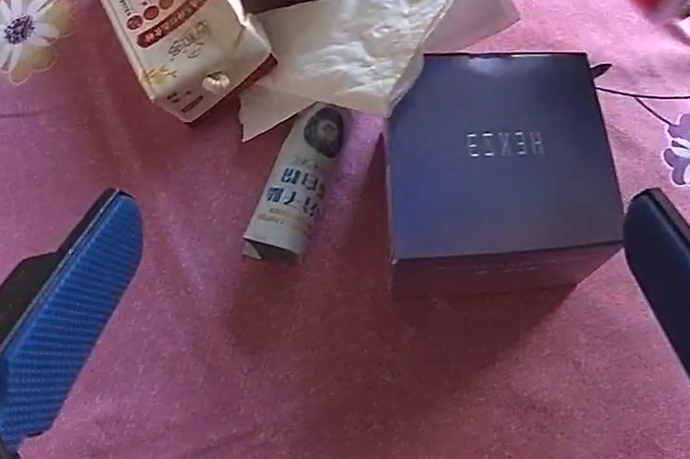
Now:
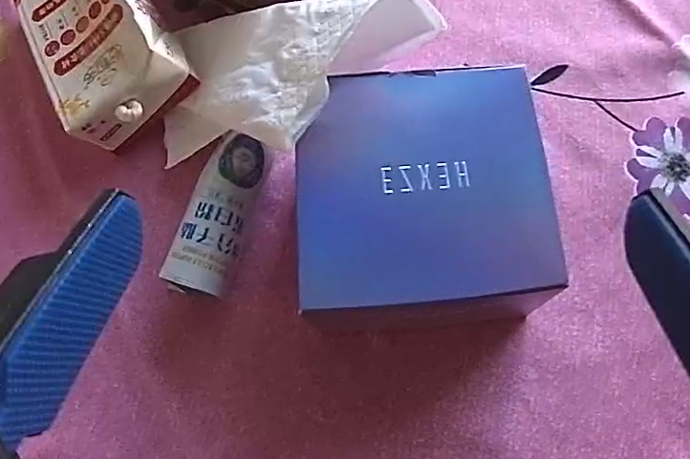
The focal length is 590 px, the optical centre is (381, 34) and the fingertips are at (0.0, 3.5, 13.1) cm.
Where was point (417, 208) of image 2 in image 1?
[498, 170]
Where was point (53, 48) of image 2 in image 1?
[135, 22]
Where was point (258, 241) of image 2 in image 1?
[331, 211]
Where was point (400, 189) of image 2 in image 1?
[484, 153]
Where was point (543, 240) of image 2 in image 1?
[607, 203]
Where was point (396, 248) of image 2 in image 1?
[481, 205]
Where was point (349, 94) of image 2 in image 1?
[435, 71]
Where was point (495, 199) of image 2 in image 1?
[566, 166]
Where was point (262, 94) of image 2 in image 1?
[353, 68]
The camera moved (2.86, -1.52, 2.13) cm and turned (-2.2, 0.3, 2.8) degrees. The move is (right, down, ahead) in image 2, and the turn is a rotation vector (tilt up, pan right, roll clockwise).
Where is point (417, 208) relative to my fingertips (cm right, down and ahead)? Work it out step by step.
In image 1: (498, 170)
Lens distortion: small
With the camera's turn undone = (498, 170) rotated by (2.2, -0.3, -2.8) degrees = (500, 140)
Parallax in x = 500 - 417 = 83 px
Pixels from centre = 500 - 381 = 119 px
Depth = (focal length * move right - pixels from centre * move ahead) / parallax = (590 * 2.86 - 119 * 2.13) / 83 = (1687.4 - 253.47) / 83 = 1433.93 / 83 = 17.3 cm
Right of the camera ≈ 1.1 cm
Down from the camera ≈ 5.3 cm
Offset = (right, down, depth) - fingertips = (1.1, 5.3, 17.3) - (0.0, 3.5, 13.1) = (1.1, 1.8, 4.2) cm
Would the fingertips close on that exact spot? no
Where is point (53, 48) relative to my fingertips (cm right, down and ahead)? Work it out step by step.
In image 1: (135, 22)
Lens distortion: too large to triangulate
Depth ≈ 21.9 cm
Right of the camera ≈ -13.7 cm
Down from the camera ≈ 0.6 cm
Offset = (right, down, depth) - fingertips = (-13.7, 0.6, 21.9) - (0.0, 3.5, 13.1) = (-13.7, -2.9, 8.8) cm
Would the fingertips close on that exact spot? no
